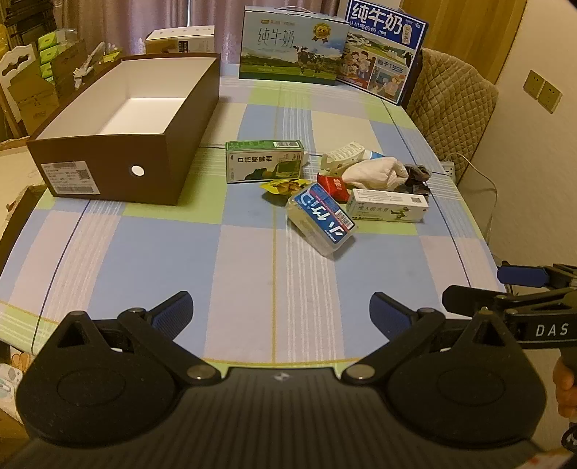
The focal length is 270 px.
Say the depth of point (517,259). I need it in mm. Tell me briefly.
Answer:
The range from the camera to point (517,259) is 675mm.
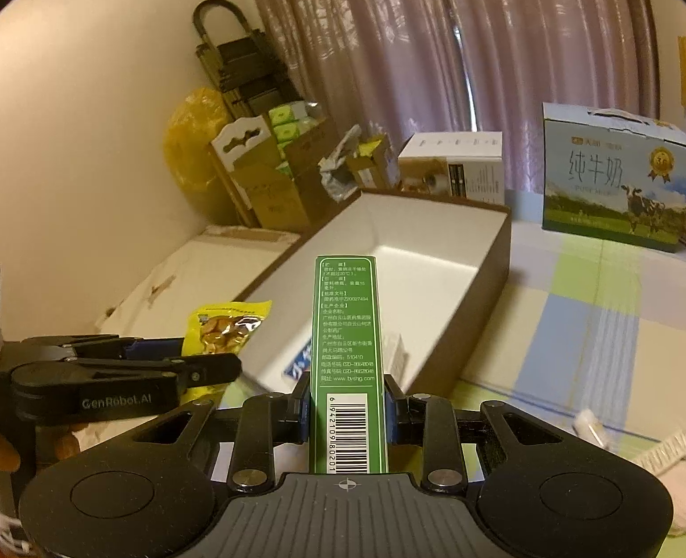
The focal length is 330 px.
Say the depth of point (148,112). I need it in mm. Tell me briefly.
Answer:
The range from the camera to point (148,112) is 1155mm.
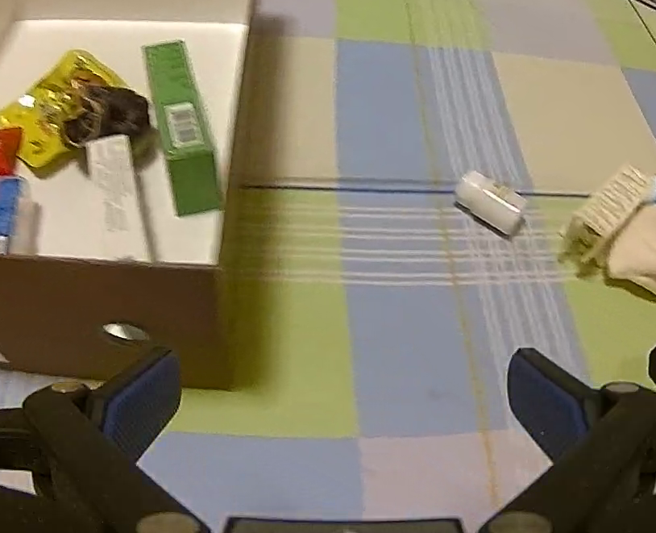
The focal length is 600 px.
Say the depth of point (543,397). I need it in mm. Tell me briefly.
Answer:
The range from the camera to point (543,397) is 114mm.
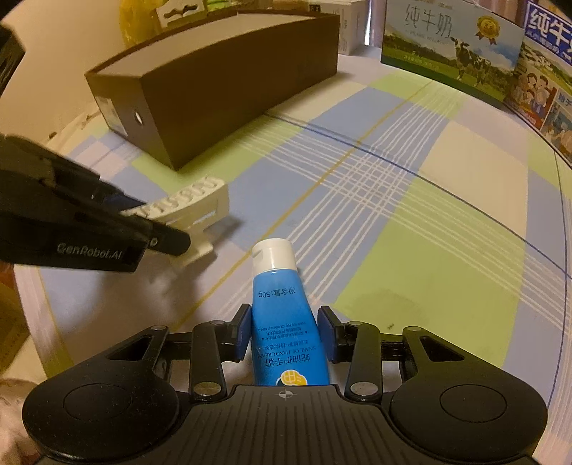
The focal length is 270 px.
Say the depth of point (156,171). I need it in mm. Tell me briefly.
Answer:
The range from the camera to point (156,171) is 263mm.
